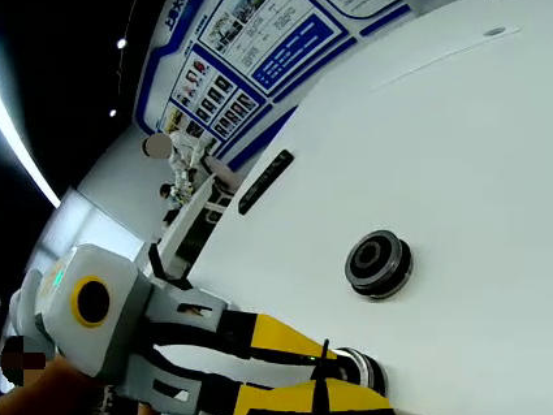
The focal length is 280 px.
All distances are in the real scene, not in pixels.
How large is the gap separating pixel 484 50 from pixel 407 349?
383mm

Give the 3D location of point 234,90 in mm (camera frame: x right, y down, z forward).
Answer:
(-490, -1297, 2840)

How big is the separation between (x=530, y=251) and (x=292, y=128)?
28.39 inches

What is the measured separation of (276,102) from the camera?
2760 millimetres

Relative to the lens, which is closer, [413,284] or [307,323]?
[413,284]

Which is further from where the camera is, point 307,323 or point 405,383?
point 307,323

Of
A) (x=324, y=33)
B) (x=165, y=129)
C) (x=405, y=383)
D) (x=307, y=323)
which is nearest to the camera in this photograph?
(x=405, y=383)

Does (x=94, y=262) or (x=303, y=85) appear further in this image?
(x=303, y=85)

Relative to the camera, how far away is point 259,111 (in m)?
2.958

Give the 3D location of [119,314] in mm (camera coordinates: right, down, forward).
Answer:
(-95, 56, 133)

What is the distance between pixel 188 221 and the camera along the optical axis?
1.947 m

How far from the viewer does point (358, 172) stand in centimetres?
29.0

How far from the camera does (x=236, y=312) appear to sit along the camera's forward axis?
148mm

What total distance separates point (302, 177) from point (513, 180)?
1.031ft

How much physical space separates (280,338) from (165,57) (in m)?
3.517

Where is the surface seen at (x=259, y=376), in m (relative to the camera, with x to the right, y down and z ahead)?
(-0.019, 0.138, 0.198)

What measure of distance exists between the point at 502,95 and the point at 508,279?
0.612ft

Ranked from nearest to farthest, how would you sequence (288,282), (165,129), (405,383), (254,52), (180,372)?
(405,383) < (180,372) < (288,282) < (254,52) < (165,129)

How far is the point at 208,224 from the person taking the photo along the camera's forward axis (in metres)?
2.218

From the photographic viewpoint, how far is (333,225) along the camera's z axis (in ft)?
0.849

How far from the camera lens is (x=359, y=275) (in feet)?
0.525

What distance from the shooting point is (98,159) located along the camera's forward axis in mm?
3848

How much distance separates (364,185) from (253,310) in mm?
174
